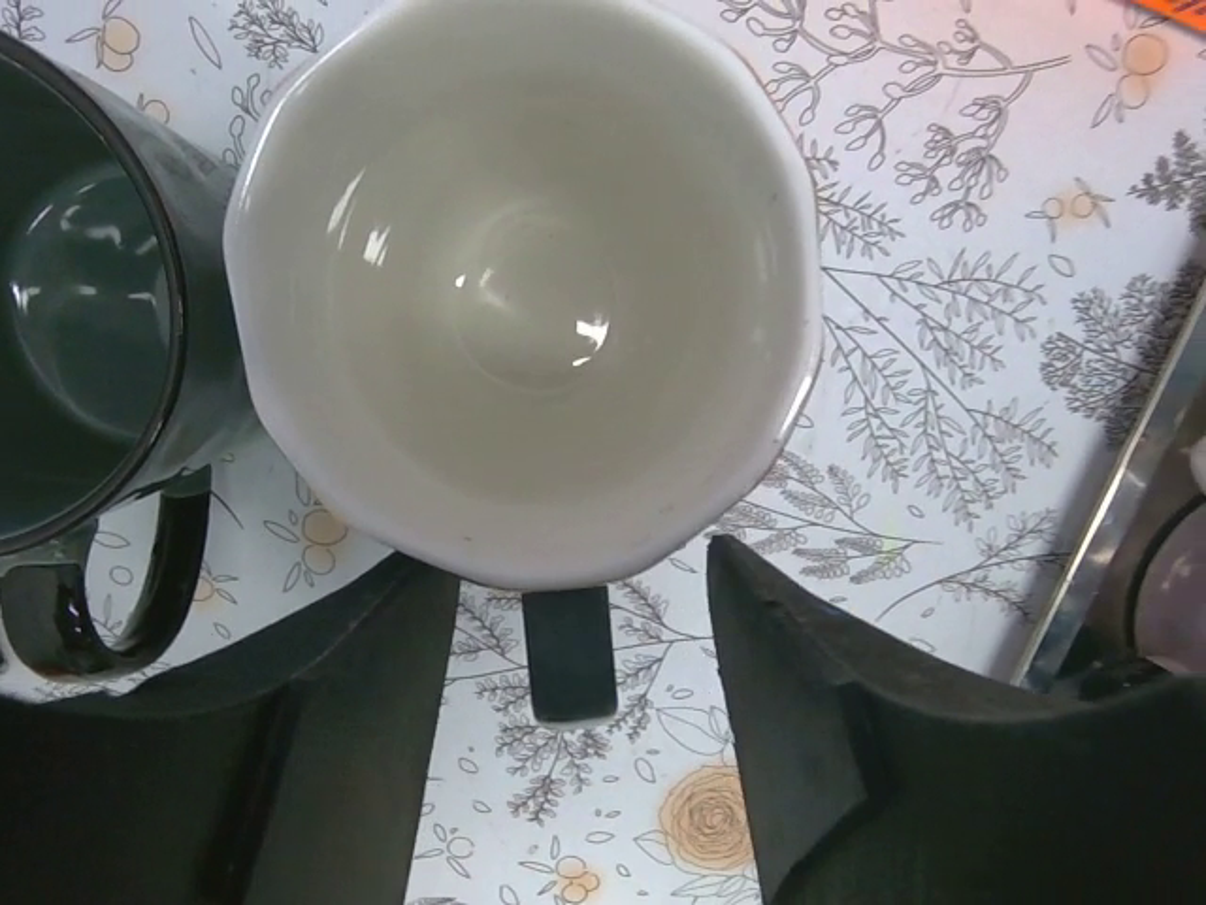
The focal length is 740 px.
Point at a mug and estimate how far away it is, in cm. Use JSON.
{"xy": [524, 255], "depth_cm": 11.5}
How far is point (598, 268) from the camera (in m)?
0.12
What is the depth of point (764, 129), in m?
0.10
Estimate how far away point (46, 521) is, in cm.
12.8
